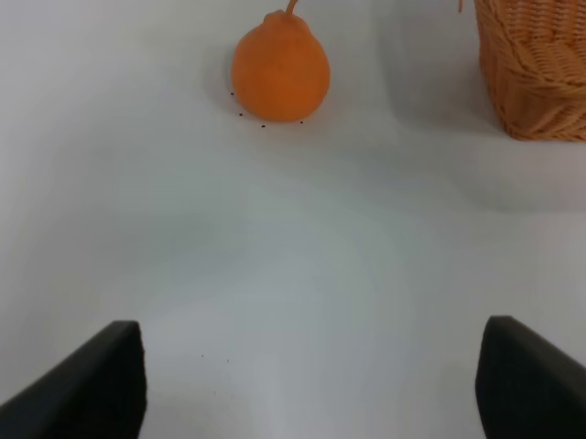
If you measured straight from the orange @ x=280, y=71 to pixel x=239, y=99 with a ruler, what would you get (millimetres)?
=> Close to 54 mm.
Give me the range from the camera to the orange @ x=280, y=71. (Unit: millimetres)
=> Looks like 445 mm.
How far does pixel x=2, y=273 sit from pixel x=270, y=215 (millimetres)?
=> They're about 199 mm apart.
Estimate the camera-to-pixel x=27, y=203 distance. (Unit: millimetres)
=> It's roughly 436 mm from the lens.
